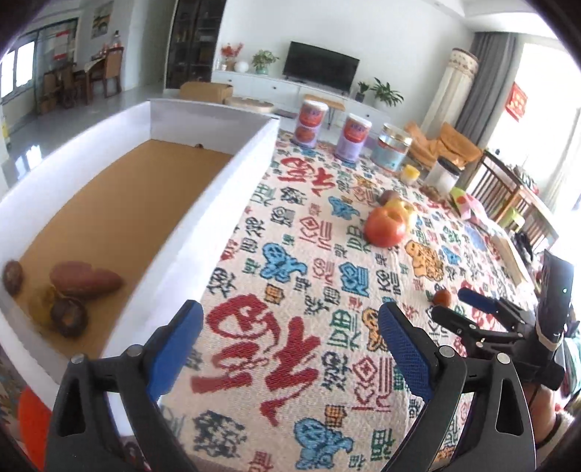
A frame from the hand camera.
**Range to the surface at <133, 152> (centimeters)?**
Estimated at 37.4 cm.

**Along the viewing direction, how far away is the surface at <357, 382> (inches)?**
Roughly 7.7 in.

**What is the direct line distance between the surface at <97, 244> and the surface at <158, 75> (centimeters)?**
About 462.0 cm apart.

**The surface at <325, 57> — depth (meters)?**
The depth is 2.132 m.

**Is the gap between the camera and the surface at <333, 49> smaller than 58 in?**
No

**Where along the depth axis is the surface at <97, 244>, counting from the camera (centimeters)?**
21.9 cm, roughly.

